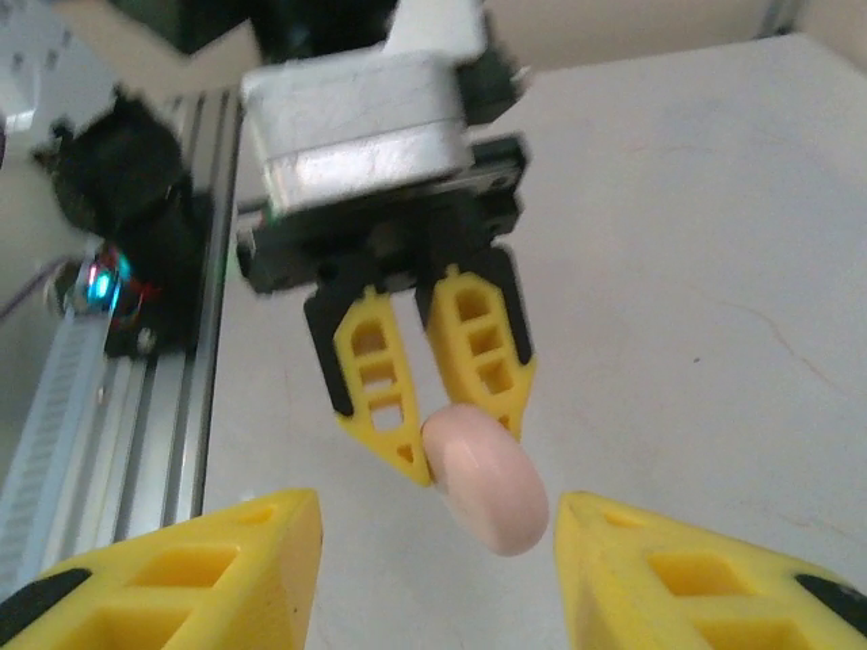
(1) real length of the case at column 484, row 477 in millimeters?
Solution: 46
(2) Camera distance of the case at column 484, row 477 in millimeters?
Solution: 143
